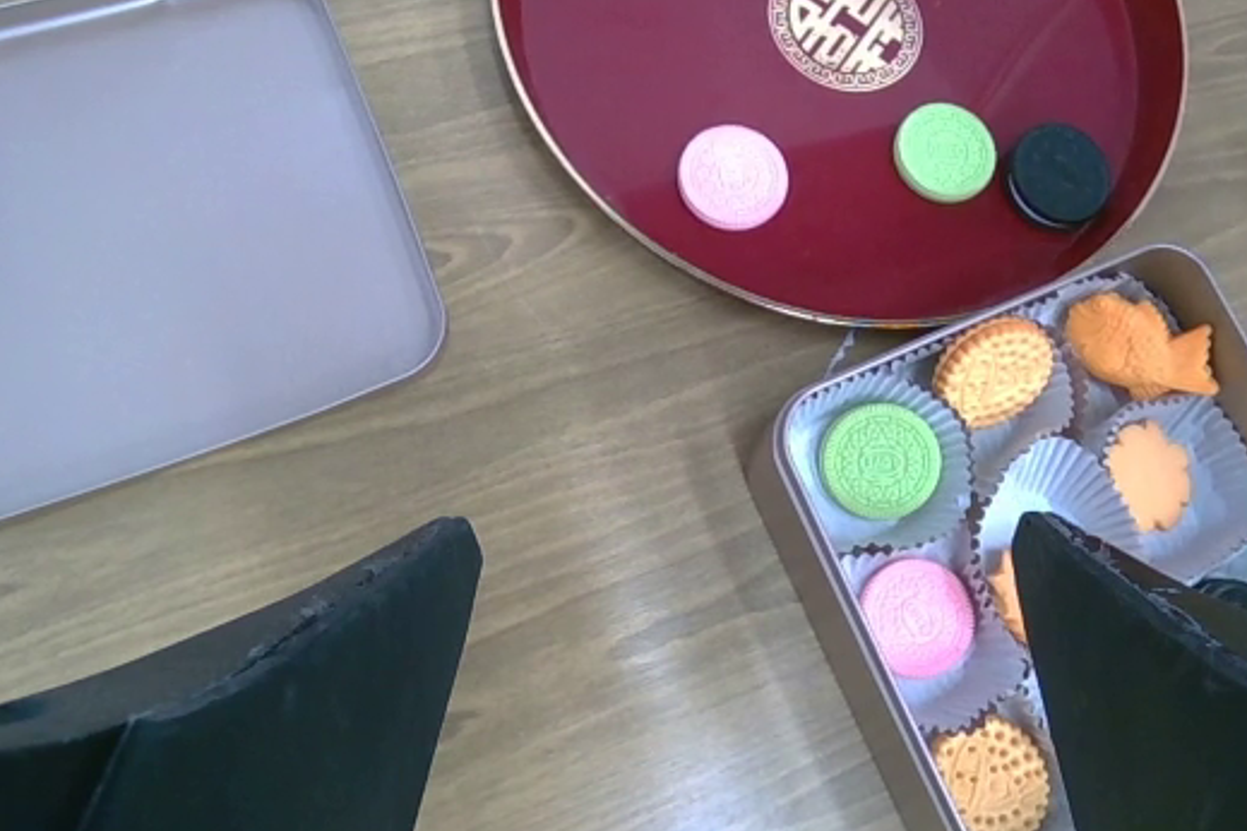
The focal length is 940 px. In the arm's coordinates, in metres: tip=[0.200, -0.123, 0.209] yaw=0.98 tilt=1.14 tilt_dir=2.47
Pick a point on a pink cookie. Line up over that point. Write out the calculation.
Pink cookie: at (919, 611)
Going straight down, the gripper lands at: (659, 615)
Gap right in the picture ~ 0.095 m
Gap up in the picture ~ 0.001 m
Picture right, in the arm's axes = (cos(yaw), sin(yaw)) = (cos(0.98), sin(0.98)) = (0.557, 0.830)
Picture up, in the arm's axes = (-sin(yaw), cos(yaw)) = (-0.830, 0.557)
Move = gap right * picture right + gap up * picture up = 0.095 * (0.557, 0.830) + 0.001 * (-0.830, 0.557) = (0.052, 0.079) m
Goal = tip + move = (0.200, -0.123) + (0.052, 0.079) = (0.252, -0.044) m
Distance to move = sqrt(0.052**2 + 0.079**2) = 0.095 m
Lined up before moving (within 0.02 m)? 0.095 >= 0.02, so no
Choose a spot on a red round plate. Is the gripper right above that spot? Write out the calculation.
Red round plate: at (784, 18)
Going straight down, the gripper lands at: (659, 615)
Gap right in the picture ~ 0.049 m
Gap up in the picture ~ 0.256 m
Picture right, in the arm's axes = (cos(yaw), sin(yaw)) = (cos(0.98), sin(0.98)) = (0.557, 0.830)
Picture up, in the arm's axes = (-sin(yaw), cos(yaw)) = (-0.830, 0.557)
Move = gap right * picture right + gap up * picture up = 0.049 * (0.557, 0.830) + 0.256 * (-0.830, 0.557) = (-0.185, 0.183) m
Goal = tip + move = (0.200, -0.123) + (-0.185, 0.183) = (0.015, 0.060) m
Distance to move = sqrt((-0.185)**2 + 0.183**2) = 0.260 m
Lined up (within 0.02 m)? 0.260 >= 0.02, so no
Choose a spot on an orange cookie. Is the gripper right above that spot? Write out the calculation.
Orange cookie: at (1147, 467)
Going straight down, the gripper lands at: (659, 615)
Gap right in the picture ~ 0.191 m
Gap up in the picture ~ 0.057 m
Picture right, in the arm's axes = (cos(yaw), sin(yaw)) = (cos(0.98), sin(0.98)) = (0.557, 0.830)
Picture up, in the arm's axes = (-sin(yaw), cos(yaw)) = (-0.830, 0.557)
Move = gap right * picture right + gap up * picture up = 0.191 * (0.557, 0.830) + 0.057 * (-0.830, 0.557) = (0.059, 0.190) m
Goal = tip + move = (0.200, -0.123) + (0.059, 0.190) = (0.259, 0.067) m
Distance to move = sqrt(0.059**2 + 0.190**2) = 0.199 m
Lined up (within 0.02 m)? 0.199 >= 0.02, so no
